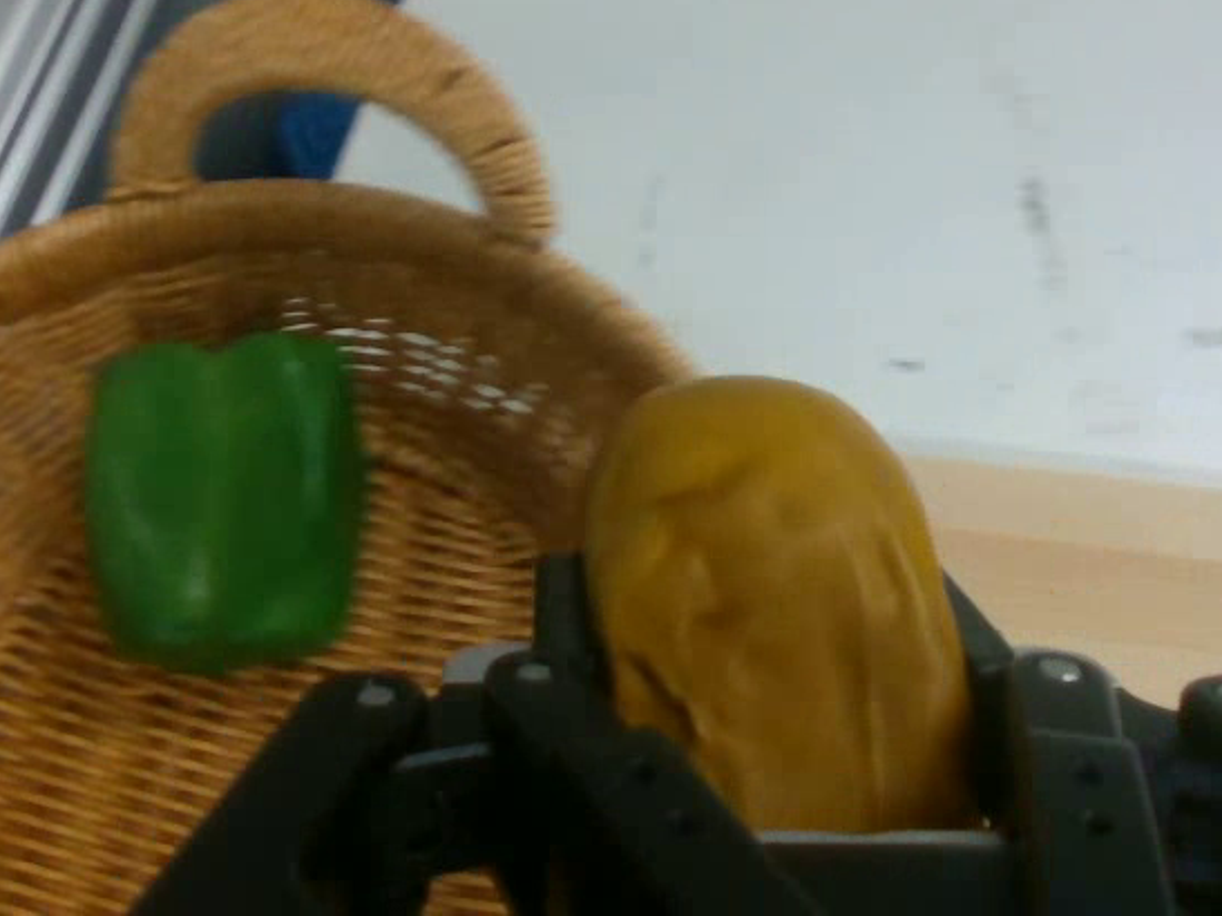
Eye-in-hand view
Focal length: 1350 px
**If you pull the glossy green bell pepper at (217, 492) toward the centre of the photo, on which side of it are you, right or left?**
Right

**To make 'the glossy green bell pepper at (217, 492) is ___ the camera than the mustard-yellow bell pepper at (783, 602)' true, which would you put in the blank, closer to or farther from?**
Farther from

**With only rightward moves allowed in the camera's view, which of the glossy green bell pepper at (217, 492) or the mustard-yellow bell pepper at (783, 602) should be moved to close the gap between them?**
The glossy green bell pepper

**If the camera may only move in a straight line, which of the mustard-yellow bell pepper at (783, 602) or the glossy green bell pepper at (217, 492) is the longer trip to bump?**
The glossy green bell pepper

